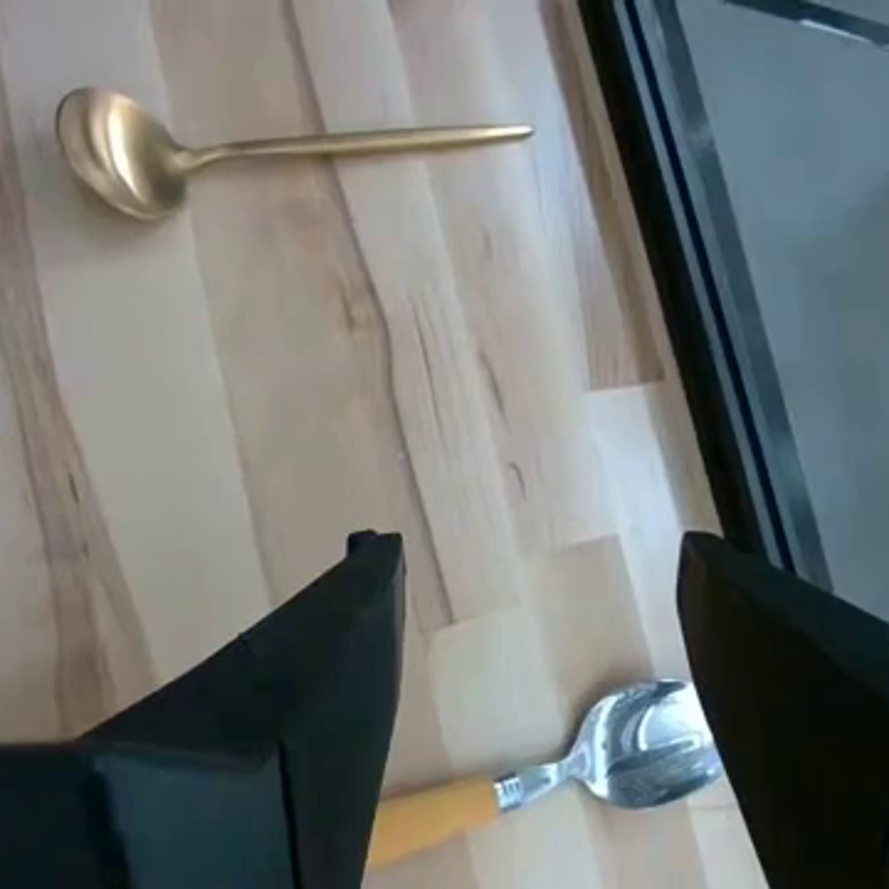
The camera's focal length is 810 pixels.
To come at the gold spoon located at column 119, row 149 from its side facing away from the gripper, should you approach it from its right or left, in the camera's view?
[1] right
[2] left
[2]
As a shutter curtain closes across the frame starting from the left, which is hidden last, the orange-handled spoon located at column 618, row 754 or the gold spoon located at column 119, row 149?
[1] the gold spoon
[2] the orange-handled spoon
[2]
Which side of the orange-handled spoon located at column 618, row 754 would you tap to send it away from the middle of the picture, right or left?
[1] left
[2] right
[1]
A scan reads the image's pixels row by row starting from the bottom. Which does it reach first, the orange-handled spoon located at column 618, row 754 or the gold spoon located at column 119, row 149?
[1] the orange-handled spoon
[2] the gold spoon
[1]
